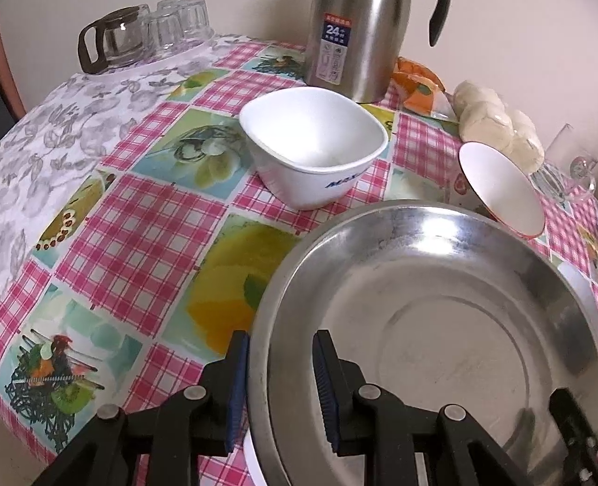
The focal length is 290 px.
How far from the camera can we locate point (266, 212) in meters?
0.238

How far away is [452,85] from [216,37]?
471mm

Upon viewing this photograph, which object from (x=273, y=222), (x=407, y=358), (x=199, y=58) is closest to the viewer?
(x=407, y=358)

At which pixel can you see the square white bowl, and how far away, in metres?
[312, 144], 0.279 metres

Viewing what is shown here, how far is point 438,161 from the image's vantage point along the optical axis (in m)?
0.307

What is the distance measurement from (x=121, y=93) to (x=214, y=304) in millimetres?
370

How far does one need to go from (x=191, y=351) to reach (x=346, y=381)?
0.427 feet

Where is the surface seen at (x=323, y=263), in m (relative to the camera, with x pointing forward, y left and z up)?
(0.146, -0.013, -0.011)

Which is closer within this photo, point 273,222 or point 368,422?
point 368,422

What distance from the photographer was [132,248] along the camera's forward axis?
20.5cm

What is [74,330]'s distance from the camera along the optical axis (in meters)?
0.162

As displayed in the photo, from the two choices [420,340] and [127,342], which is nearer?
[420,340]

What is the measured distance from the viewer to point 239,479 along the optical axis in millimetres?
129

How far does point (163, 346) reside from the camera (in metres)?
0.171

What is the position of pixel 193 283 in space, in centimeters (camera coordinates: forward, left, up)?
(19.8, 7.6, -2.9)

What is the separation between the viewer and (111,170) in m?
0.248

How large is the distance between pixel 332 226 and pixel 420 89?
1.034ft

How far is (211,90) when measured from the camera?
1.089ft
